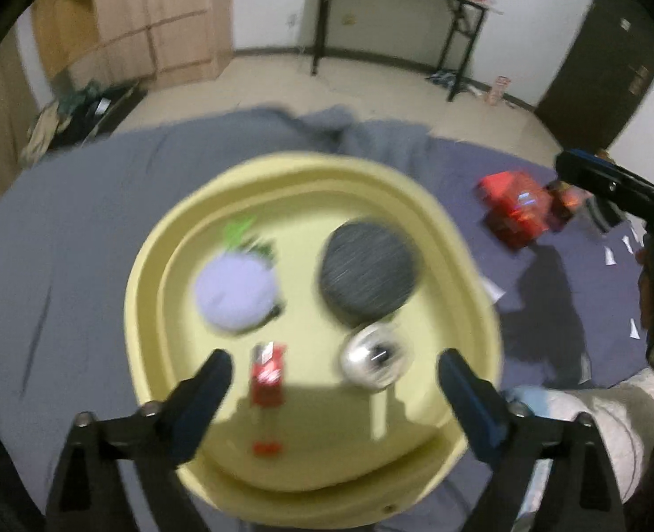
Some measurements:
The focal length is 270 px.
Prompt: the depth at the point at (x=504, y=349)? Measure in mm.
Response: About 197mm from the camera.

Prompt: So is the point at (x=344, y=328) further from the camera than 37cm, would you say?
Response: No

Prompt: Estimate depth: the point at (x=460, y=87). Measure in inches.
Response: Around 55.9in.

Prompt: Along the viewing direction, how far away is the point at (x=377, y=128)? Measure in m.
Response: The depth is 0.278m.

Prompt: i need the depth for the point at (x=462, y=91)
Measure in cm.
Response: I'd estimate 143.4cm.

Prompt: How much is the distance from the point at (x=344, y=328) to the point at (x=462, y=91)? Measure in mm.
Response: The distance is about 2006mm.

